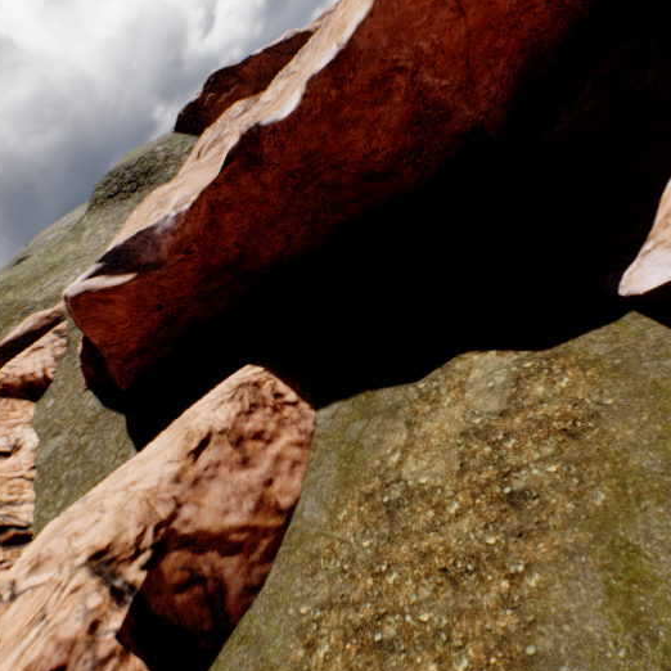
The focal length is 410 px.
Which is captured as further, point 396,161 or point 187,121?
point 187,121

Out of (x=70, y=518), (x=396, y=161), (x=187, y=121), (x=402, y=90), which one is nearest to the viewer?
(x=70, y=518)

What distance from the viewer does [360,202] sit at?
64.3 feet

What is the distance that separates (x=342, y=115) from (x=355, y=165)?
7.45 ft

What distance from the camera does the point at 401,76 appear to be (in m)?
15.2

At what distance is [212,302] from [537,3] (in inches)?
767

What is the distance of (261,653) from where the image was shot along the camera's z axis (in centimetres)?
976

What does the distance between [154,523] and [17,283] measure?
52.0 m

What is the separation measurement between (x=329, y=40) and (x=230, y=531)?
61.7 feet

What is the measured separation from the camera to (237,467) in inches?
496

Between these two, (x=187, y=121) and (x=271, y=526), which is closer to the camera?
(x=271, y=526)

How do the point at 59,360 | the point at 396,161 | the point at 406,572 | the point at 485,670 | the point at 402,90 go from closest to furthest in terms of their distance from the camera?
the point at 485,670 < the point at 406,572 < the point at 402,90 < the point at 396,161 < the point at 59,360

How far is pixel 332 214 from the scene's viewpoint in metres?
19.7

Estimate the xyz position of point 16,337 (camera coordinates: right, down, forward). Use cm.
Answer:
(-2469, 16, 3223)

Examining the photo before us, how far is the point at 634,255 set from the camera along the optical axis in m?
11.1

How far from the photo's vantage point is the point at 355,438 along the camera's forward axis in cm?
1265

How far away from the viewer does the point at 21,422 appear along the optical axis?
25232mm

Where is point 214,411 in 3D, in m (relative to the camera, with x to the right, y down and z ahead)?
(-4.04, 2.55, 13.76)

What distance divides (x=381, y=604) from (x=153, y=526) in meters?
6.41

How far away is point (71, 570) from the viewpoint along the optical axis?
35.4ft

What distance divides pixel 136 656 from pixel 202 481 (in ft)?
13.6

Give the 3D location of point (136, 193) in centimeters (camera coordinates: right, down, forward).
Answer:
(-2495, -1786, 5222)

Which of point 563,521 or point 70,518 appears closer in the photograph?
point 563,521
